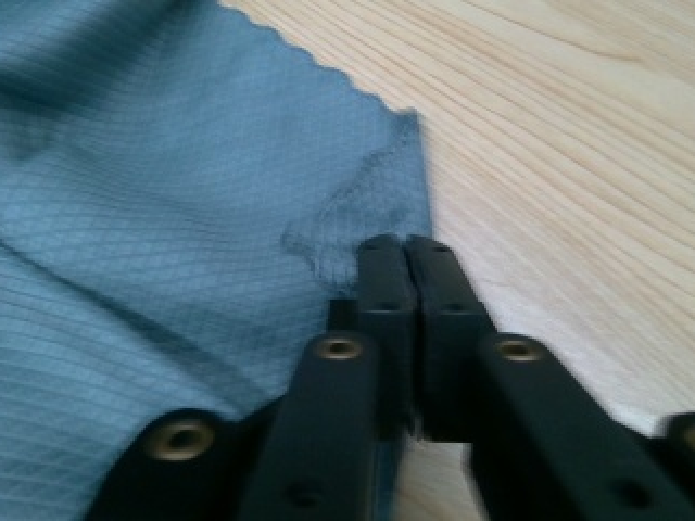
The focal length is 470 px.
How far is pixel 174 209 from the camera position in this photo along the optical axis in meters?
0.10

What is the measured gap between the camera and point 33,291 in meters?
0.09

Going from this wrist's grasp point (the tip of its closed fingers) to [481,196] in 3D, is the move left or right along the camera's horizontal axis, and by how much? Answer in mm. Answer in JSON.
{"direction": "right", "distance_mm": 24}

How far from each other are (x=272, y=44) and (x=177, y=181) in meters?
0.06

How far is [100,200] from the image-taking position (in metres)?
0.10

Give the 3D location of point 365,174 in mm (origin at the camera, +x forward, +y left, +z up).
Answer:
(107, -4, 19)

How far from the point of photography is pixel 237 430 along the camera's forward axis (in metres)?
0.06

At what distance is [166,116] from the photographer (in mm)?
116

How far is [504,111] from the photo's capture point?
0.14 m

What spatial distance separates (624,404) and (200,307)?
9.5 centimetres

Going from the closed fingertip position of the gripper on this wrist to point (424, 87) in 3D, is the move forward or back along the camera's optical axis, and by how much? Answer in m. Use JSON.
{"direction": "forward", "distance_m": 0.030}

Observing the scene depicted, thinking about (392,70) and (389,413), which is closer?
(389,413)

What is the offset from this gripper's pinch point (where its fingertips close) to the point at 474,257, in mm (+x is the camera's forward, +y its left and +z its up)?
(7, -20, 7)

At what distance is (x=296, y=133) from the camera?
11.5 cm

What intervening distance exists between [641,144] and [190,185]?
0.13 metres

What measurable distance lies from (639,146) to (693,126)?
0.02 meters

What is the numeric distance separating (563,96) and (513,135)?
0.078ft

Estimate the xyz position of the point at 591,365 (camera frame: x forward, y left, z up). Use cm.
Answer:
(10.8, -5.7, -2.5)

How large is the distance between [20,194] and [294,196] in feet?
0.17

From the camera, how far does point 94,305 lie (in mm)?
87

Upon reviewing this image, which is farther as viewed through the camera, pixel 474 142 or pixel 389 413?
pixel 474 142

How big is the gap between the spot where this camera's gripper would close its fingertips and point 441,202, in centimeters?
2.9

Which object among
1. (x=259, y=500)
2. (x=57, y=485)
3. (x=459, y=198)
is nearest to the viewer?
(x=259, y=500)

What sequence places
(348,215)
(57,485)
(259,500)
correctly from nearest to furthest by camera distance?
(259,500) → (57,485) → (348,215)

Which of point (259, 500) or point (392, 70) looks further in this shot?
point (392, 70)

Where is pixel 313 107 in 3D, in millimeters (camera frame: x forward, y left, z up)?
(121, 8, 39)

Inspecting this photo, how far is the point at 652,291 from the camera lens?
0.12 m
